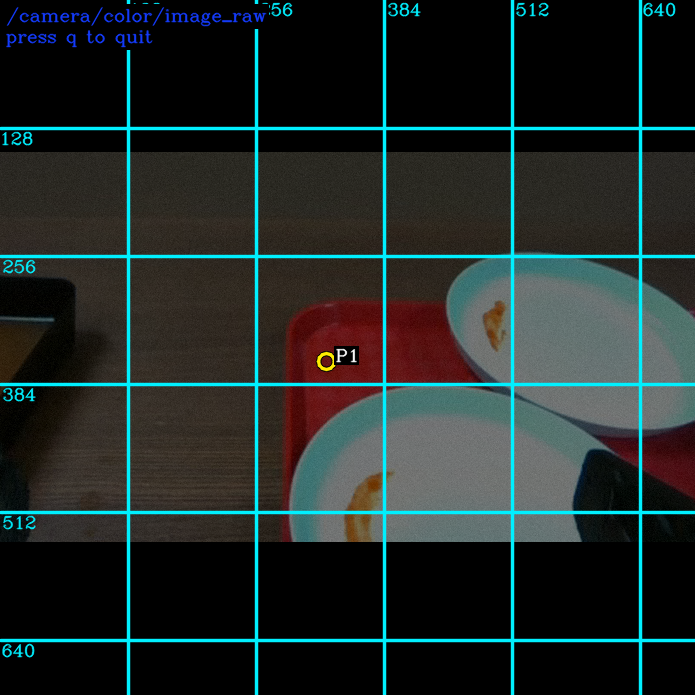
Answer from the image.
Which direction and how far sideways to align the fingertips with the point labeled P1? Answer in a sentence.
The off-center distance of the point labeled P1 from the gripper centerline is 1.8 cm right.
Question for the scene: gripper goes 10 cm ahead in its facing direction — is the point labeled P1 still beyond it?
yes
